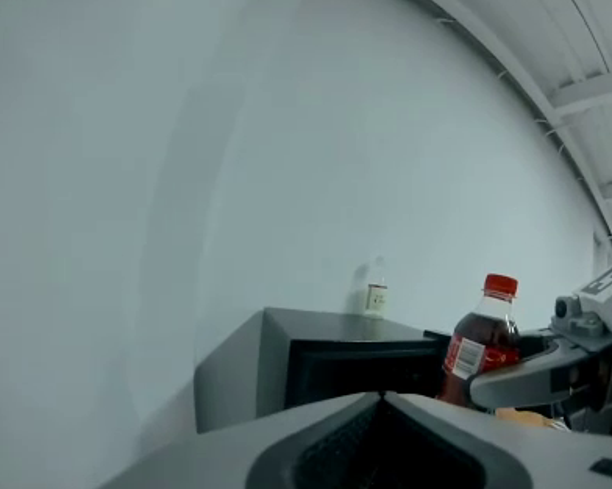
(1) Calculate the distance from the bottle at pixel (x=483, y=344) to point (x=309, y=205). Measure in meters. Just the number.
Solution: 0.671
